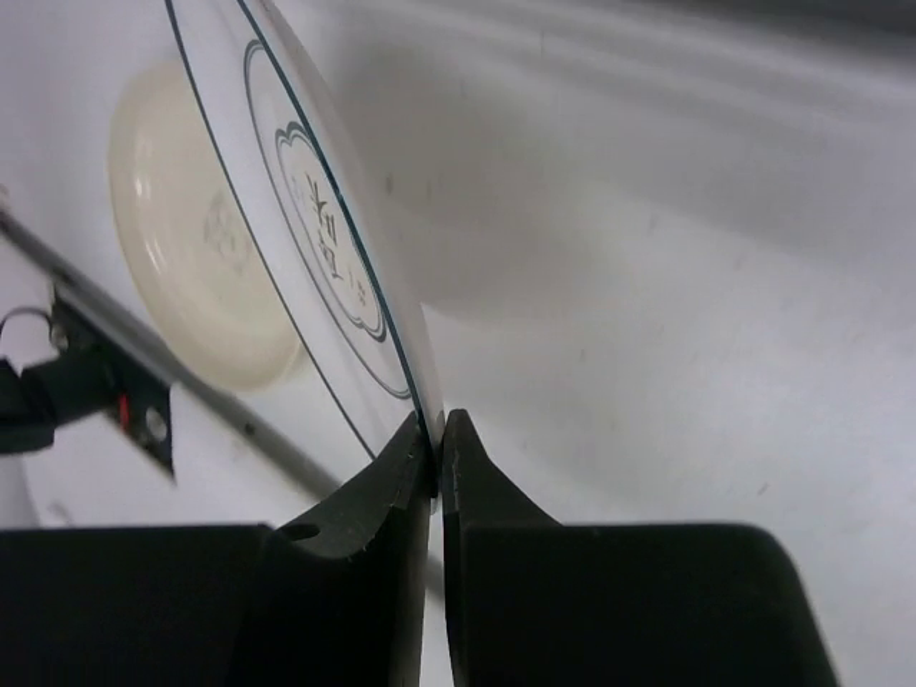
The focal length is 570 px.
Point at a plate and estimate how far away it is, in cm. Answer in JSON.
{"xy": [195, 265], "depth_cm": 38.5}
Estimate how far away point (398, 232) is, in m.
0.278
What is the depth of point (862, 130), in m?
0.163
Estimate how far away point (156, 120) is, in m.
0.360
